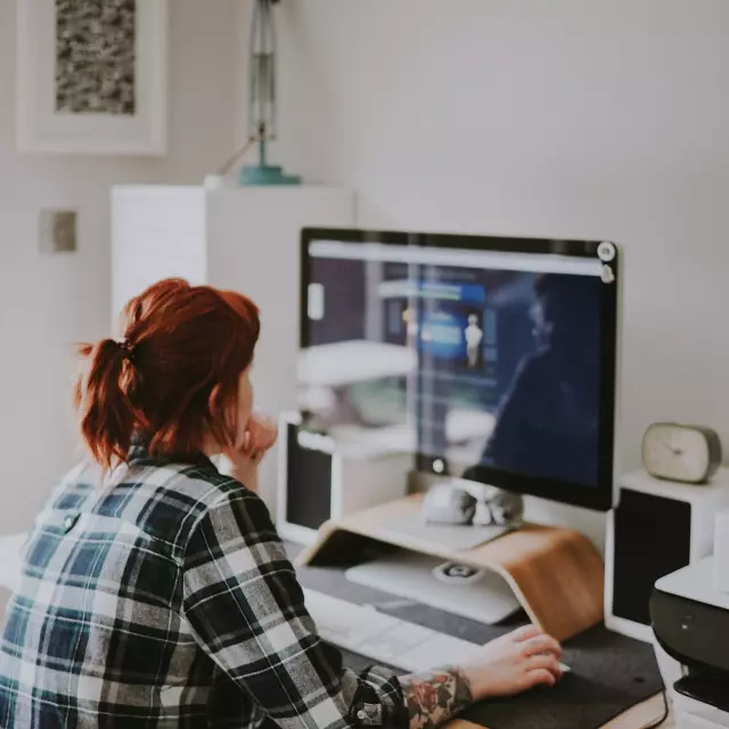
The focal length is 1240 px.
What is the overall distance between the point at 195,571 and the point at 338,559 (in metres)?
0.86

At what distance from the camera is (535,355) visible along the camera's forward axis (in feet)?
6.33

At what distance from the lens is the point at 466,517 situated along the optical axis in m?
2.11

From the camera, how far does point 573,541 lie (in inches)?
81.4

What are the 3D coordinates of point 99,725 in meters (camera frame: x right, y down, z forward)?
(-0.30, 0.41, 1.42)

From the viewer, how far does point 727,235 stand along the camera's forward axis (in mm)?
1950

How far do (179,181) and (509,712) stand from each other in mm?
1572

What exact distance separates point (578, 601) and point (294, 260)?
94 cm

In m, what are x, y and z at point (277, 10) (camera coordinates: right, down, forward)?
(-0.19, -0.77, 2.70)

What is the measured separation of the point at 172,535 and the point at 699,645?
0.65 meters

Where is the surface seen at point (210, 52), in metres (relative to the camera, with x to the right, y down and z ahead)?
(-0.35, -0.70, 2.79)

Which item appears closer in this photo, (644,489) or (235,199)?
(644,489)

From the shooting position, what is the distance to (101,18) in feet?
8.46

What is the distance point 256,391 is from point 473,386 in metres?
0.57

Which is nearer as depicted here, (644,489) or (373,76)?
(644,489)

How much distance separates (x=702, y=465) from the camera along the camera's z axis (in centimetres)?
187

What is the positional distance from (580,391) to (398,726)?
61 centimetres

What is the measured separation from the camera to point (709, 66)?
6.41 ft

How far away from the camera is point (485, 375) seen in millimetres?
2014

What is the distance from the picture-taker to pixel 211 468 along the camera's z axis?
149 cm

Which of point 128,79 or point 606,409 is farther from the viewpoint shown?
point 128,79

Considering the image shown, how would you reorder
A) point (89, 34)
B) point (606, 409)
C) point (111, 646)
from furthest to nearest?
point (89, 34) → point (606, 409) → point (111, 646)

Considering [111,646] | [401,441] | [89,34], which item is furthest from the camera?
[89,34]
